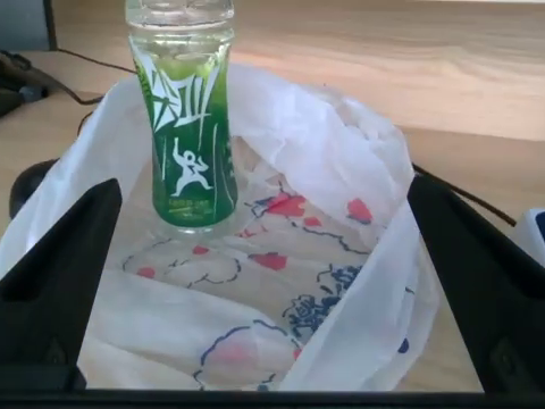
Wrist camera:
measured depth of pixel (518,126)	48.5cm
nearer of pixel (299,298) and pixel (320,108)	pixel (299,298)
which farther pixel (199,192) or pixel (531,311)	pixel (199,192)
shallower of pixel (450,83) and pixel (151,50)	pixel (151,50)
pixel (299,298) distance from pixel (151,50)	18.3cm
